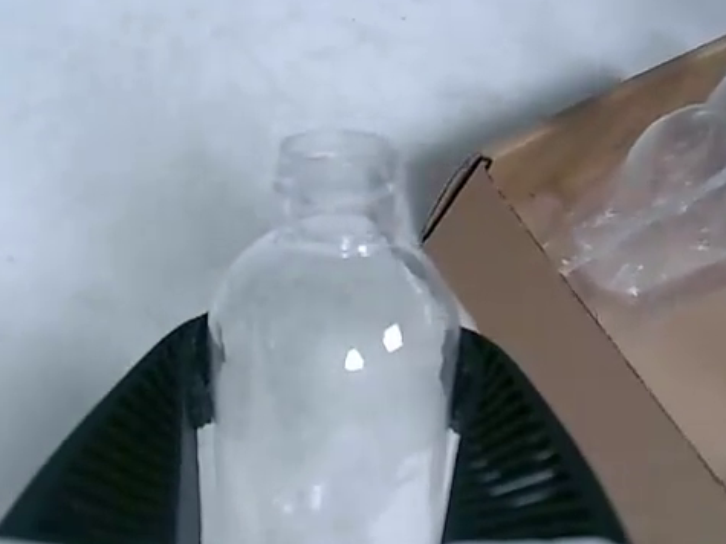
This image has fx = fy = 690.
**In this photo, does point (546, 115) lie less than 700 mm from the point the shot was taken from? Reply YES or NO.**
YES

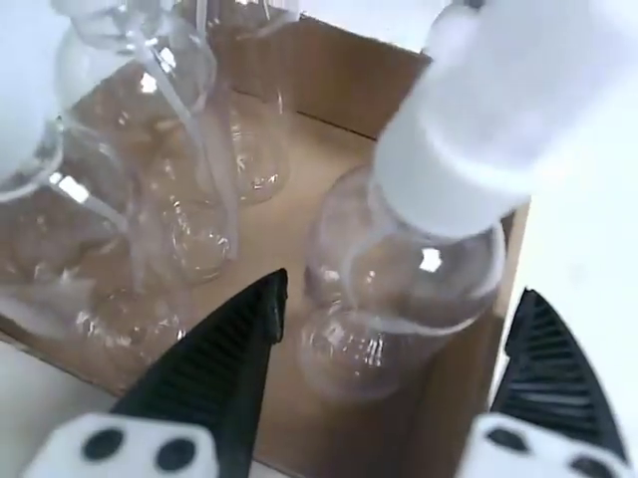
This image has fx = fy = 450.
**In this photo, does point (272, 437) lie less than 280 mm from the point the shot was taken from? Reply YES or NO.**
YES

